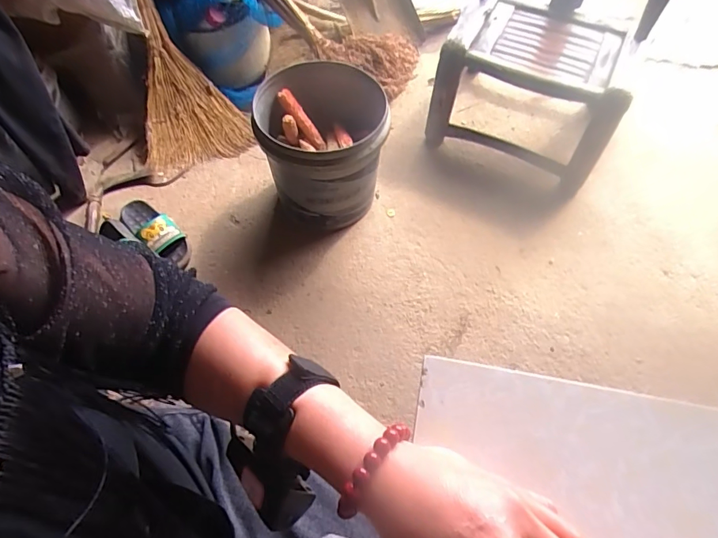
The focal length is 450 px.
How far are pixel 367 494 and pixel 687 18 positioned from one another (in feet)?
5.404

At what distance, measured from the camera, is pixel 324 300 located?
96.0cm

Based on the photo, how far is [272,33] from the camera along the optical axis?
3.890ft

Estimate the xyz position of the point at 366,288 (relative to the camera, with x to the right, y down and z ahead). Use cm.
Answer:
(1.6, 4.2, 97.1)

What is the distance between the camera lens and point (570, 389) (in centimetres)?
31.4

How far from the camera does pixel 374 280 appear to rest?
98.7 centimetres

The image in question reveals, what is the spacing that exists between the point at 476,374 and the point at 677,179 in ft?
3.693

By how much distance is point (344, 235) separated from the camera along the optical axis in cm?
103.2

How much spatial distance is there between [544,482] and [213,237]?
914mm

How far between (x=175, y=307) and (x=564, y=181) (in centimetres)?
103.4

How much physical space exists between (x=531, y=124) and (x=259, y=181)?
0.730 metres

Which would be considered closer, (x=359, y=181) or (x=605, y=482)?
(x=605, y=482)

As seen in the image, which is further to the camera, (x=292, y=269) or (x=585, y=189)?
(x=585, y=189)

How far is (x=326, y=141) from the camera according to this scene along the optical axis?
0.991 metres

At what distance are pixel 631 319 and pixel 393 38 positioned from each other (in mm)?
922

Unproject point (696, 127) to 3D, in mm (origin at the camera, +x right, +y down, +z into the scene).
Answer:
(887, -374, 1177)

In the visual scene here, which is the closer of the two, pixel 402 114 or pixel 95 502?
pixel 95 502

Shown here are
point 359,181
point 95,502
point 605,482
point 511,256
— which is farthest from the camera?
point 511,256

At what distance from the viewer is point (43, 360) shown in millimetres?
220

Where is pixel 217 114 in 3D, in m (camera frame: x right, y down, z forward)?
(-0.357, -0.389, 1.129)

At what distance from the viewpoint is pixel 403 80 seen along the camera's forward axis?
1269 mm

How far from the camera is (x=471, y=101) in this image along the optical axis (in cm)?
124.6

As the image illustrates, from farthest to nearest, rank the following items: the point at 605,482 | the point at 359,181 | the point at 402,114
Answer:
1. the point at 402,114
2. the point at 359,181
3. the point at 605,482
